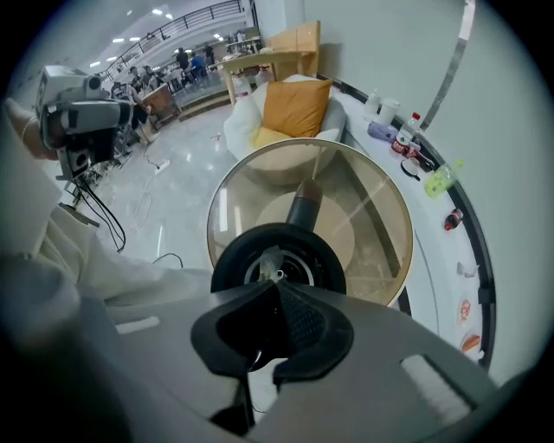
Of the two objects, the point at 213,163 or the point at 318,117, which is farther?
the point at 213,163

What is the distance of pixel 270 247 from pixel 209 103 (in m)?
2.912

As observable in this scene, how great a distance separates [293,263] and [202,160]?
1410 millimetres

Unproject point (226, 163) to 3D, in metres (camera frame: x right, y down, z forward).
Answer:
(-0.447, -0.470, 1.087)

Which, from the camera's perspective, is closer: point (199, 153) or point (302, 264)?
point (302, 264)

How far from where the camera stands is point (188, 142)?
136.1cm

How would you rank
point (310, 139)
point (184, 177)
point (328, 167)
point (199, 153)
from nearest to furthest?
1. point (310, 139)
2. point (328, 167)
3. point (184, 177)
4. point (199, 153)

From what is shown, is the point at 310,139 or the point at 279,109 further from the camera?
the point at 279,109

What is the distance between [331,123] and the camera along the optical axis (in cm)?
63.5

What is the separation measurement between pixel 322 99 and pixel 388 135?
1.325 ft

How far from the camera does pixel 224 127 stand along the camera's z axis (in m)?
0.883

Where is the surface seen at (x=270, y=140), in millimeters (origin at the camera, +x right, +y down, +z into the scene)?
(-40, -537, 853)

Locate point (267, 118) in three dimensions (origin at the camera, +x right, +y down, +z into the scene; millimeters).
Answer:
(-69, -740, 861)

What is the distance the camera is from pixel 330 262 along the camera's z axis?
0.103 m

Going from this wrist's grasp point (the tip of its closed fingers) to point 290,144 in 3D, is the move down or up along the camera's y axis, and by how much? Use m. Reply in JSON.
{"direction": "up", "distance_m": 0.332}

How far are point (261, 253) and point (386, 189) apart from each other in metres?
0.493

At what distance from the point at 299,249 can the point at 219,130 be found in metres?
1.830

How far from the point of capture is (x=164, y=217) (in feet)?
2.983

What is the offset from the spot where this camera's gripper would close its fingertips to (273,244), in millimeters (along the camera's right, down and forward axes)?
(5, -29, 4)

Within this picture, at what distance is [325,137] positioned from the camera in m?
0.666

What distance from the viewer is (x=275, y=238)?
0.358 feet

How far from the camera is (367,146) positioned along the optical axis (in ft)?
1.932

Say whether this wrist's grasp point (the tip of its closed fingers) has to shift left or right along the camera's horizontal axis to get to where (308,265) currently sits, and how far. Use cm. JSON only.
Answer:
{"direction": "right", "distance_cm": 3.6}

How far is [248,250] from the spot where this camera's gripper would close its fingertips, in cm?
2.9

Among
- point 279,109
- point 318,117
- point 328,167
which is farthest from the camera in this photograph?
point 279,109

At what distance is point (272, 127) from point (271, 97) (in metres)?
0.224

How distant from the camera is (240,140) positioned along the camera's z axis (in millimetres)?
880
